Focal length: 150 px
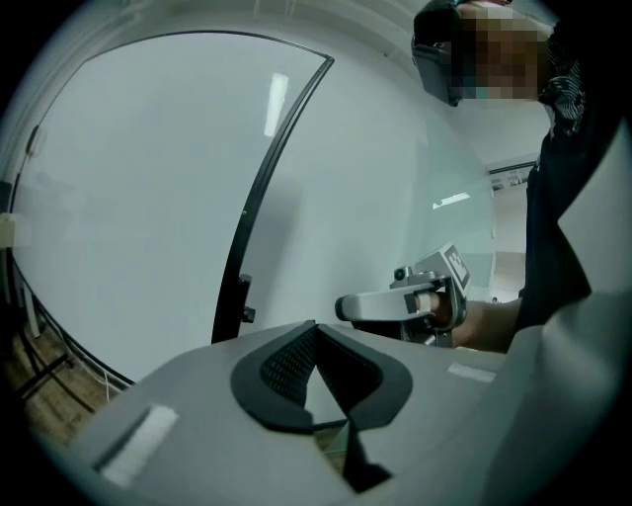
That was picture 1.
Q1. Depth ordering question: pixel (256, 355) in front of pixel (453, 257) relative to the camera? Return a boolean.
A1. True

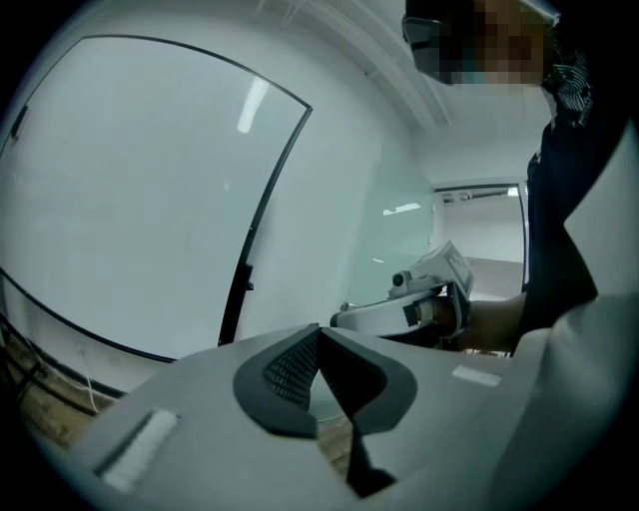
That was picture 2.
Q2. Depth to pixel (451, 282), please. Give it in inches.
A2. 4.9 inches.

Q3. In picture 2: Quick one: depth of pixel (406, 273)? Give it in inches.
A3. 7.3 inches.

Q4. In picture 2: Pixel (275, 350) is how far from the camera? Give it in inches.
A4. 2.6 inches.

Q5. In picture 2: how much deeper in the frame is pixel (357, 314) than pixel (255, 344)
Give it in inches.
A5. 1.9 inches.

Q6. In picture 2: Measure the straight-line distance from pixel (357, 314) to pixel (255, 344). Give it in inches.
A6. 3.2 inches.

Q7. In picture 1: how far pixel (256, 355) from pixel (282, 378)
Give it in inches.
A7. 0.9 inches.

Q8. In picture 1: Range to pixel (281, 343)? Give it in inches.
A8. 2.9 inches.

